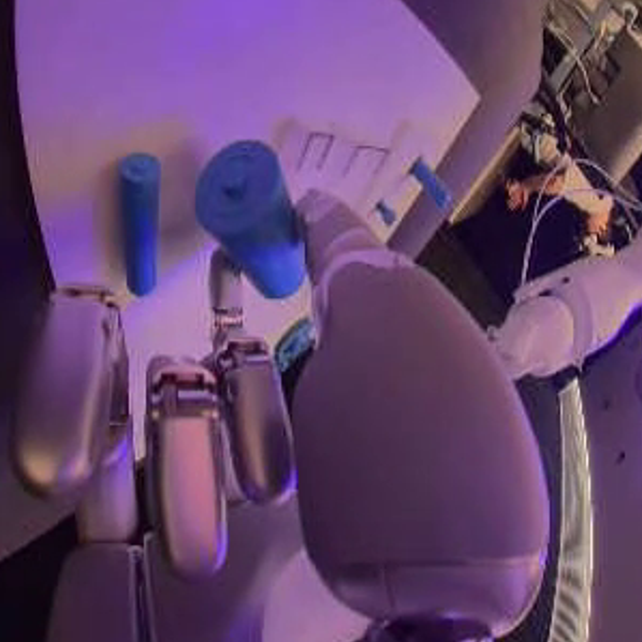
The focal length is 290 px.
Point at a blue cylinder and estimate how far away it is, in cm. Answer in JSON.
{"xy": [138, 172], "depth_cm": 8.0}
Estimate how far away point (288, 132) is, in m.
0.13
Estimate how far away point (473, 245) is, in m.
2.25
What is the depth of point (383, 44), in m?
0.12
